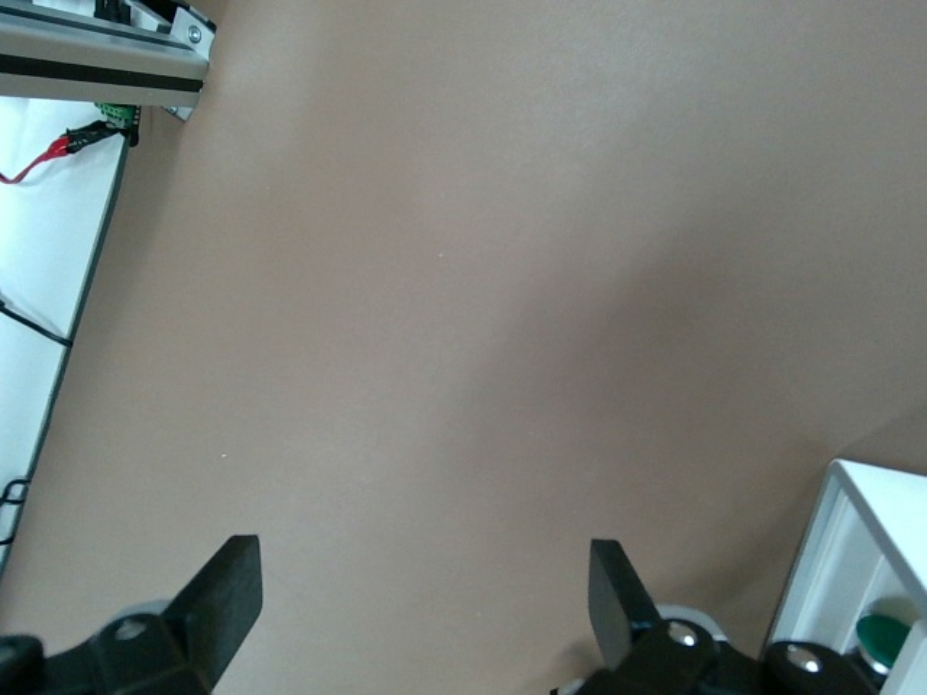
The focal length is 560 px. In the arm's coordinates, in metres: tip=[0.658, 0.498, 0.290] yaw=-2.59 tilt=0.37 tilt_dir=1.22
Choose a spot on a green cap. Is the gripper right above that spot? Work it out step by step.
Green cap: at (881, 639)
Going straight down, the gripper lands at: (561, 303)
Offset right in the picture ≈ 0.248 m
Offset up in the picture ≈ -0.227 m
Picture right, in the arm's axes = (cos(yaw), sin(yaw)) = (cos(-2.59), sin(-2.59)) = (-0.852, -0.524)
Picture up, in the arm's axes = (-sin(yaw), cos(yaw)) = (0.524, -0.852)
Move = offset right * picture right + offset up * picture up = 0.248 * (-0.852, -0.524) + (-0.227) * (0.524, -0.852) = (-0.330, 0.063) m
New position = tip + move = (0.658, 0.498) + (-0.330, 0.063) = (0.328, 0.561) m
Length of the move = sqrt((-0.330)^2 + 0.063^2) = 0.336 m
Lined up (within 0.02 m)? 0.336 >= 0.02, so no
